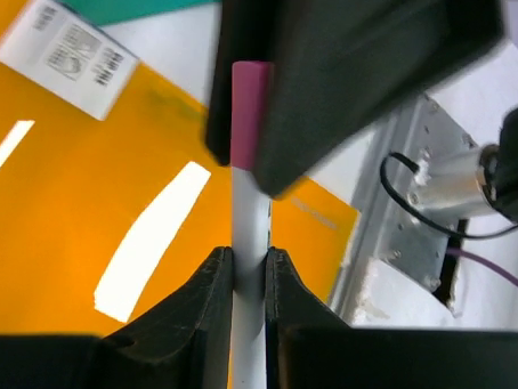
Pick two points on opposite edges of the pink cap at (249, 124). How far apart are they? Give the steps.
Physical size ≈ 2.9 cm
Edges: (249, 169), (251, 62)
Size in the image = sqrt((251 - 249)^2 + (169 - 62)^2) = 107 px
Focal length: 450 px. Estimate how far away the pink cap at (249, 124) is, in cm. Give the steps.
Distance from the camera = focal length * physical size / size in the image = 450 * 2.9 / 107 = 12.2 cm
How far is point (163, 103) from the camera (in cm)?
31.6
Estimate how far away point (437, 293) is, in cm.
46.0
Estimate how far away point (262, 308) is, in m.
0.148
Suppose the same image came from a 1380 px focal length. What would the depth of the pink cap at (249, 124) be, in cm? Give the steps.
Distance from the camera = focal length * physical size / size in the image = 1380 * 2.9 / 107 = 37.4 cm
